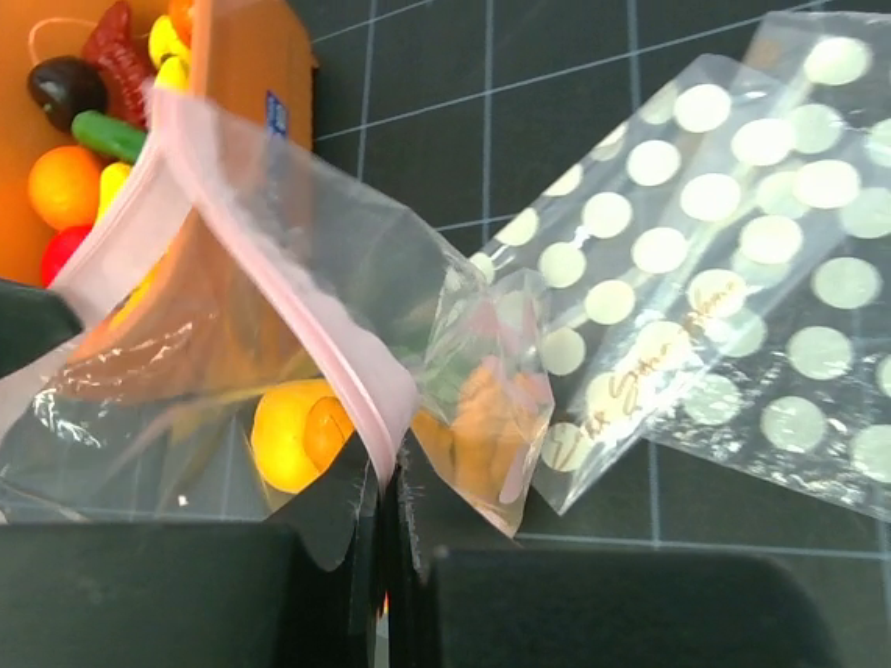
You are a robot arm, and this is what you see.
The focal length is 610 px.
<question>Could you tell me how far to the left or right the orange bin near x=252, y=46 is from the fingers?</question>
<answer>left 3.9 inches</answer>
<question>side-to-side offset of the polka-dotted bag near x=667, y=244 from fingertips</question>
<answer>right 6.5 inches</answer>
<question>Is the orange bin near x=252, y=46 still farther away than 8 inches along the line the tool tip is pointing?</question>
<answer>yes</answer>
